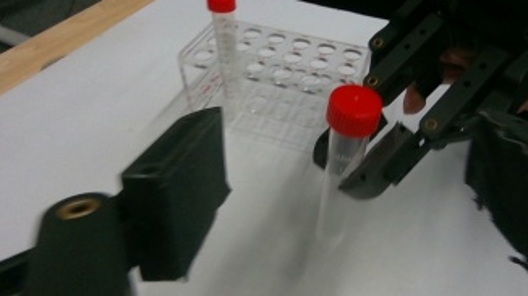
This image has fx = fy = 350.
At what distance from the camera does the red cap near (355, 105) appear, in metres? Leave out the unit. 0.136
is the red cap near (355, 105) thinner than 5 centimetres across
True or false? True
